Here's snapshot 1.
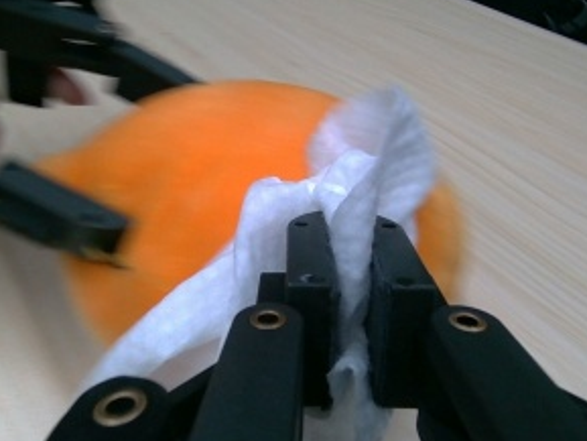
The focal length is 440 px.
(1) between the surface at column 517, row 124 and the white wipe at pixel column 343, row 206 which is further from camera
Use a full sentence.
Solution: Between the white wipe at pixel column 343, row 206 and the surface at column 517, row 124, the one that lies farther from the camera is the surface at column 517, row 124.
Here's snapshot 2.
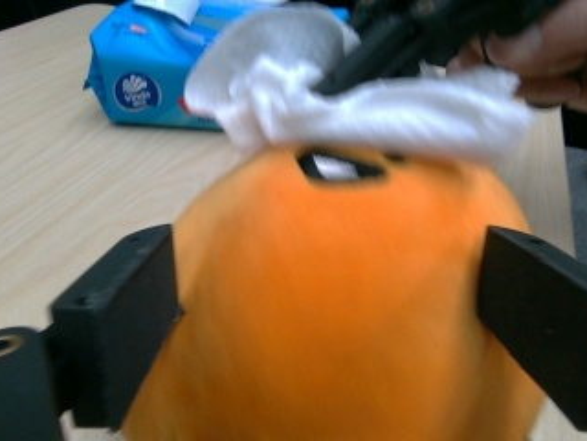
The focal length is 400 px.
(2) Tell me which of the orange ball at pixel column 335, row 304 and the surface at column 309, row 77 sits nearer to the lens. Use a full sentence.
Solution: Between the surface at column 309, row 77 and the orange ball at pixel column 335, row 304, the nearer to the camera turns out to be the orange ball at pixel column 335, row 304.
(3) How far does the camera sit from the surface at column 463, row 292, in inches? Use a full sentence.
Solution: The distance from the camera to the surface at column 463, row 292 is 3.6 inches.
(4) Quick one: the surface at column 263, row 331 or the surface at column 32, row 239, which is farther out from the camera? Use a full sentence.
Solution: Depth comparison of the surface at column 32, row 239 and the surface at column 263, row 331: the farther is the surface at column 32, row 239.
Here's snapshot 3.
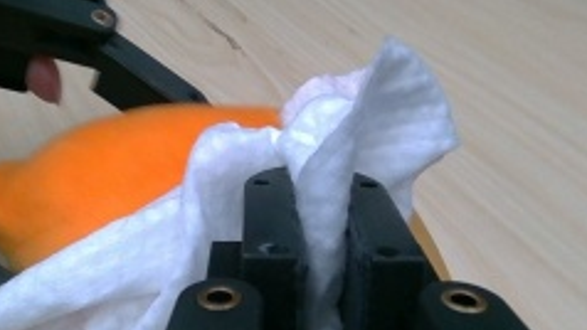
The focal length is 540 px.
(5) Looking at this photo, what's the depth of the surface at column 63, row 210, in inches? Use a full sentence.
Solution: In camera coordinates, the surface at column 63, row 210 has a depth of 4.3 inches.
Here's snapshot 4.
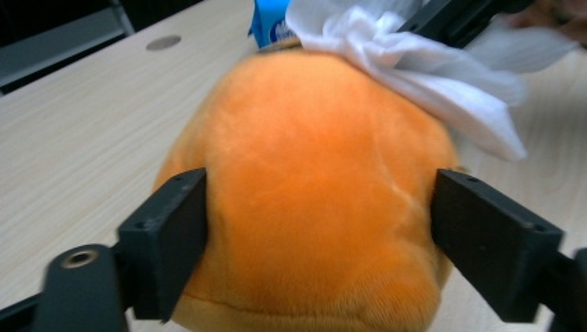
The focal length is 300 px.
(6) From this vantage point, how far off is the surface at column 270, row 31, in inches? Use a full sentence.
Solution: Along the camera's viewing axis, the surface at column 270, row 31 is 11.9 inches out.
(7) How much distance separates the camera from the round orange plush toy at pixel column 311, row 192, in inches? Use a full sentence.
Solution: The round orange plush toy at pixel column 311, row 192 is at a depth of 3.2 inches.
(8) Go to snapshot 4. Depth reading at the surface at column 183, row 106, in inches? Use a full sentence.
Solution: From the lens, the surface at column 183, row 106 is about 11.4 inches away.
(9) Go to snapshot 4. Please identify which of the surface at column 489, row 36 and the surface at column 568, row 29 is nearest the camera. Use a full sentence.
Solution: Comparing the surface at column 489, row 36 with the surface at column 568, row 29, the nearer to the camera is the surface at column 489, row 36.
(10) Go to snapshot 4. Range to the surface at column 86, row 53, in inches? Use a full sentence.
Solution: From the lens, the surface at column 86, row 53 is about 65.8 inches away.
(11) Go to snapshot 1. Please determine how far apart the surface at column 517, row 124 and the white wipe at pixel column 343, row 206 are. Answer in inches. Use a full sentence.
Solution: The direct distance between the surface at column 517, row 124 and the white wipe at pixel column 343, row 206 works out to 10.6 inches.
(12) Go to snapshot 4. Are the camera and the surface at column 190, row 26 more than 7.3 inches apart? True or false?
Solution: true
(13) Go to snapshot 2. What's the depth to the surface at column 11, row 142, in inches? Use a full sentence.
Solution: The surface at column 11, row 142 is at a depth of 11.5 inches.
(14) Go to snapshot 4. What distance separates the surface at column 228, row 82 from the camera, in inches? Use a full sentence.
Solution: The camera's distance to the surface at column 228, row 82 comes out to 3.9 inches.
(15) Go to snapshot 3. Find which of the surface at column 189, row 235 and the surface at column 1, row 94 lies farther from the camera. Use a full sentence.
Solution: Comparing the surface at column 1, row 94 and the surface at column 189, row 235, the more distant object is the surface at column 1, row 94.
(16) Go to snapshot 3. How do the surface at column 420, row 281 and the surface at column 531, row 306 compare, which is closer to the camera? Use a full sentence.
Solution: Comparing the surface at column 420, row 281 with the surface at column 531, row 306, the nearer to the camera is the surface at column 420, row 281.
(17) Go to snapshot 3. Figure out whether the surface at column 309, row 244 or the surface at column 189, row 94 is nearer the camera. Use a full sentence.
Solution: Of the surface at column 189, row 94 and the surface at column 309, row 244, the one in front from the camera's view is the surface at column 309, row 244.
